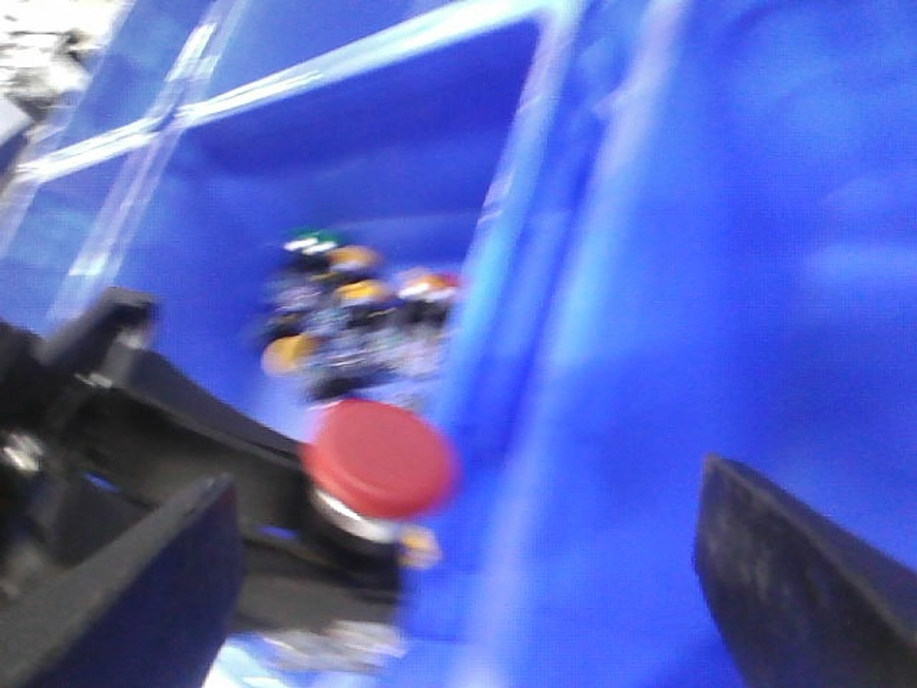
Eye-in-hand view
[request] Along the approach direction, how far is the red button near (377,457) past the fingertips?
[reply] Around 5.2 cm.
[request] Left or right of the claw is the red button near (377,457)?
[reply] Left.
